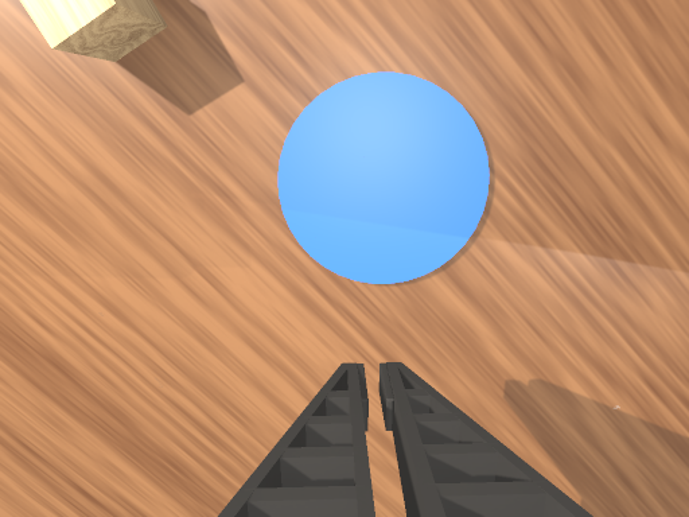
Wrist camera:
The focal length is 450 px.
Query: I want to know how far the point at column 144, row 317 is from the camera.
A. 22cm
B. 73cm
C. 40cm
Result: A.
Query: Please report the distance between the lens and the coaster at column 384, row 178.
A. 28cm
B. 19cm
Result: B.
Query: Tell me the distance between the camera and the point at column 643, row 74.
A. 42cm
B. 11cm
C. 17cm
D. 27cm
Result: C.
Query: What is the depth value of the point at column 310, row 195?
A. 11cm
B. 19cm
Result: B.
